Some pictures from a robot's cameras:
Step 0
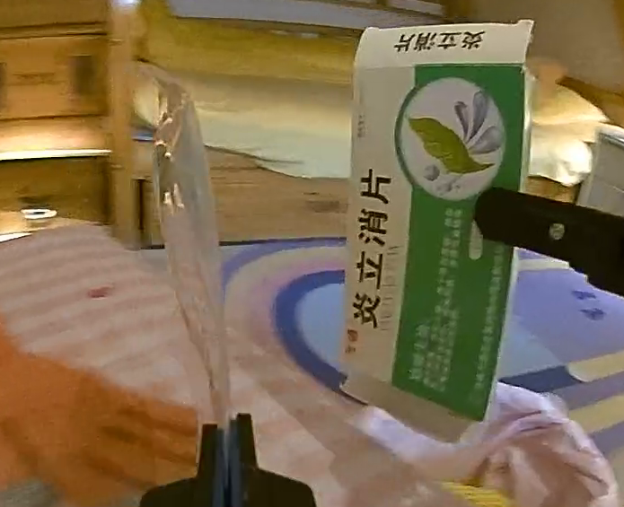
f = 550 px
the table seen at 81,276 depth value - 397 millimetres.
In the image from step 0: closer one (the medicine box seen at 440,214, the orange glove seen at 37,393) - The medicine box.
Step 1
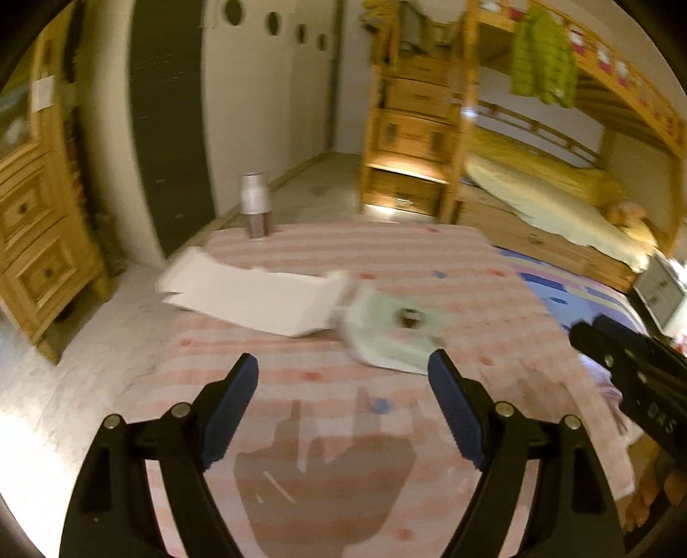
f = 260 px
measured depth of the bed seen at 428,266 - 326 millimetres.
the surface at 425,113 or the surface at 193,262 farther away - The surface at 425,113.
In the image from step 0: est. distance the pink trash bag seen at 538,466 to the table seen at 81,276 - 508 millimetres.
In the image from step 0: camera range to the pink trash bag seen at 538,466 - 550 millimetres.
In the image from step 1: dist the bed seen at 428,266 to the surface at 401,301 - 94 millimetres.
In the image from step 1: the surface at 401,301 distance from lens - 259 millimetres.
